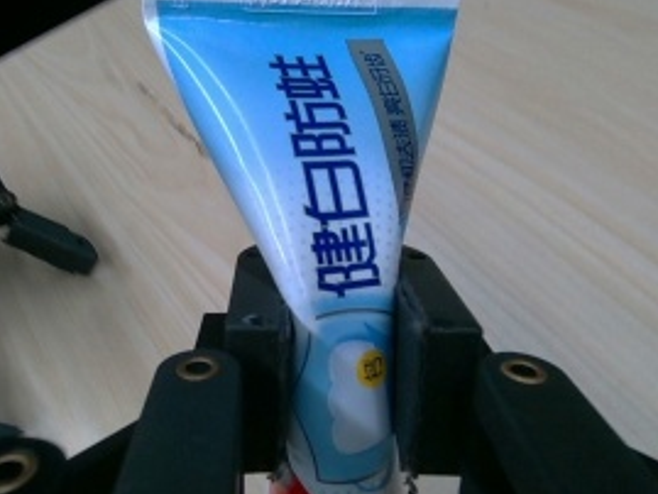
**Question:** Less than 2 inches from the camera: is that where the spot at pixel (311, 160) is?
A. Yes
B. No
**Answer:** B. No

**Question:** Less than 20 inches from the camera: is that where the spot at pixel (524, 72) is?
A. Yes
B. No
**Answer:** A. Yes

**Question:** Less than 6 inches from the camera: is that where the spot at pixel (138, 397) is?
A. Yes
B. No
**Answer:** B. No

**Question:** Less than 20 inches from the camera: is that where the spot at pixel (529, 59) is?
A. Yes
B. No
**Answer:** A. Yes

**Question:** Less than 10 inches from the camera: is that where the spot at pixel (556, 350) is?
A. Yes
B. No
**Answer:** A. Yes

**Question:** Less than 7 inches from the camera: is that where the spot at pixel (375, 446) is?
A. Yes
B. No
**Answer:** A. Yes

